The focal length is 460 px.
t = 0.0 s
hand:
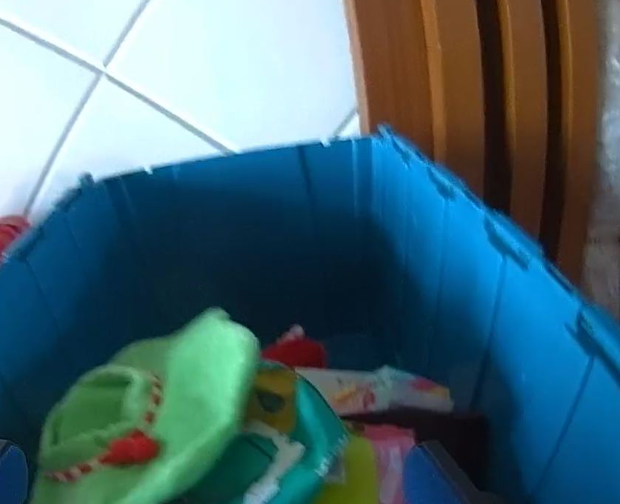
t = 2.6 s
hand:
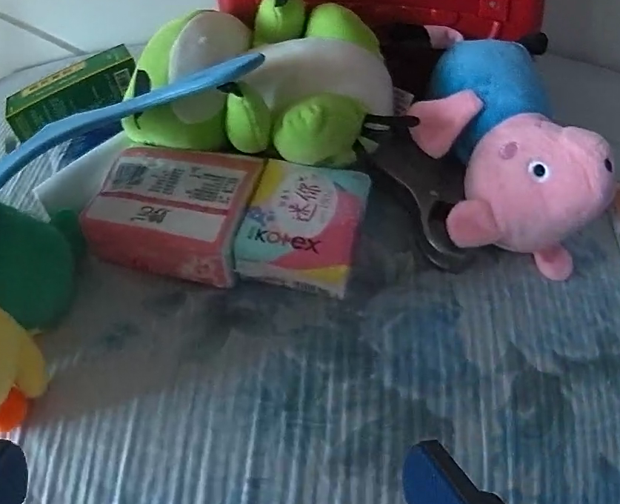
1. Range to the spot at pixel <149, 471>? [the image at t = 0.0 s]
The camera is 18.1 centimetres from the spot at pixel <149, 471>.
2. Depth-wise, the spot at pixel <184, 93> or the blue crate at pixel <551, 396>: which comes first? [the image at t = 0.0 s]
The nearer one is the blue crate at pixel <551, 396>.
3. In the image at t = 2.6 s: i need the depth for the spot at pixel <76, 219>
Looks like 28.8 centimetres.
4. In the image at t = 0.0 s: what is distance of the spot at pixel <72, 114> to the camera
The spot at pixel <72, 114> sits about 71.8 centimetres away.
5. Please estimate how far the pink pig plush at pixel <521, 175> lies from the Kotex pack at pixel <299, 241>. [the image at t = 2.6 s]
I get 14.5 centimetres.
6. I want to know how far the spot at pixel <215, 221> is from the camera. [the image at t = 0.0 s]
Looks like 57.9 centimetres.
